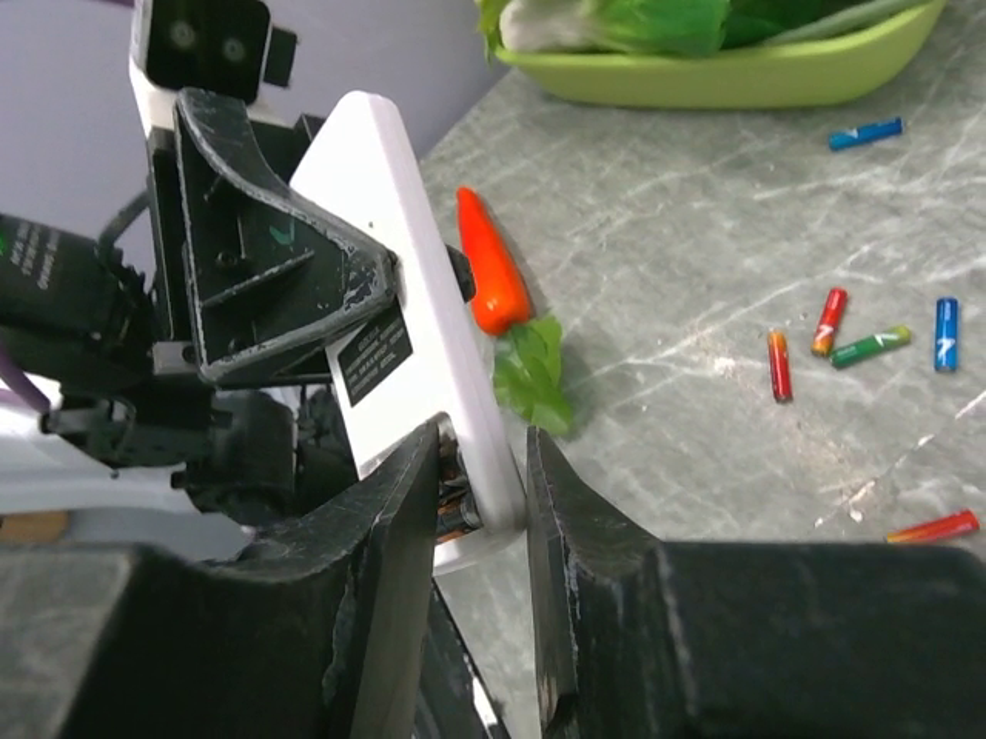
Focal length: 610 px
How far must the end effector move forward until its tips are level with the orange toy carrot seen at (501, 304) in cm? Just the number.
=> 25.8
Is the battery seen at (946, 314) on the gripper's right or left side?
=> right
How much farther forward along the tool axis is the battery seen at (946, 314) than the fingertips in cm? Just the number.
=> 16.4
side-to-side offset of the orange toy carrot seen at (501, 304) from fingertips
[cm] Just the number. Use signs: + is left.
=> -0.1
